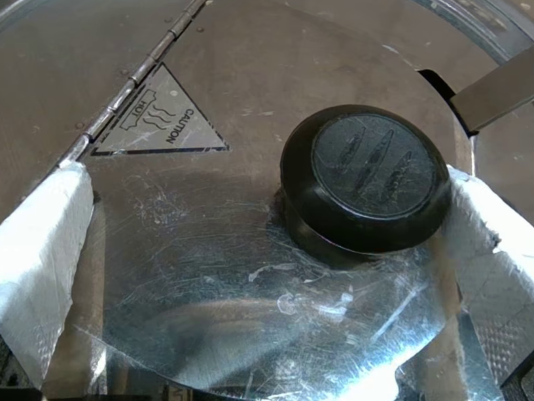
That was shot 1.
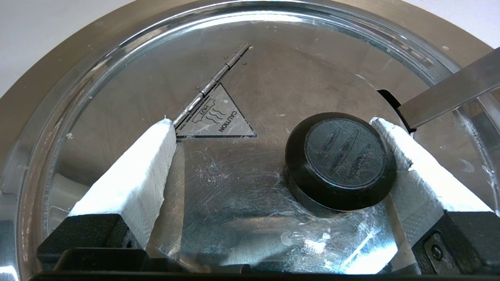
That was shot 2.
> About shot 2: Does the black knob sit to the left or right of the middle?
right
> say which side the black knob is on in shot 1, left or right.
right
